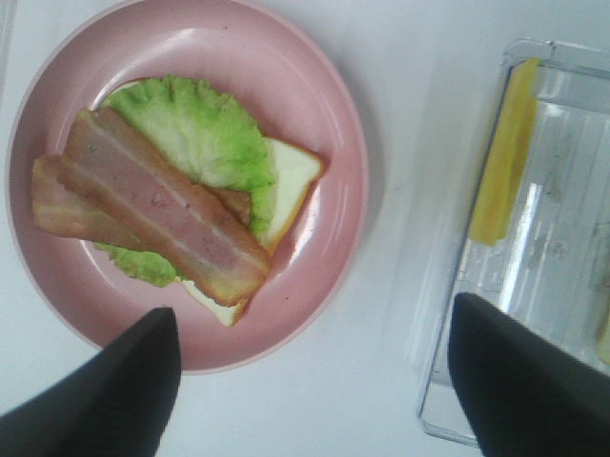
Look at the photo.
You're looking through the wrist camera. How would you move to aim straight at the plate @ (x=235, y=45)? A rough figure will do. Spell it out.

Four centimetres left, then six centimetres up

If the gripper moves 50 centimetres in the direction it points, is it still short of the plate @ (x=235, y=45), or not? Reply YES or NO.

NO

